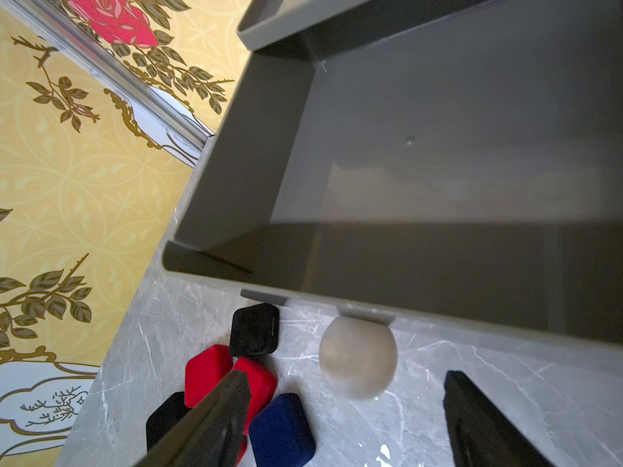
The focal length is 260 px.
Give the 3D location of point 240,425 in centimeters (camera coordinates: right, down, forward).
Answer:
(-2.4, 6.3, 9.5)

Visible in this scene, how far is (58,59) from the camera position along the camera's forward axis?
1.674ft

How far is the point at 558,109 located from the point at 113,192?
0.687 metres

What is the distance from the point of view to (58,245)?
1.676ft

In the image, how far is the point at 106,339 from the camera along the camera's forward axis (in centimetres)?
56.0

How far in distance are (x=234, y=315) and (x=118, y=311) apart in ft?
1.231

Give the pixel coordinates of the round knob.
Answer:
(358,357)

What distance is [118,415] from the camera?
41.2 centimetres

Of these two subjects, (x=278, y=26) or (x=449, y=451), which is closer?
(x=278, y=26)

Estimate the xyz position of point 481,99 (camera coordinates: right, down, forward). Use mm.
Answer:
(82, -60, 118)

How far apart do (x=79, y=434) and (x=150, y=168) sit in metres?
0.459

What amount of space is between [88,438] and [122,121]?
0.523 m

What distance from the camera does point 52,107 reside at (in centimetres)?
50.5

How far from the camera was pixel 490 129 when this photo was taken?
113 millimetres

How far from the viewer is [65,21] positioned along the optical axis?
0.497 meters

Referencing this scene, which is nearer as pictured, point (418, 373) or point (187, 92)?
point (418, 373)

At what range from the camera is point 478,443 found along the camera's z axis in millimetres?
66

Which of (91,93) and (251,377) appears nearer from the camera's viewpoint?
(251,377)
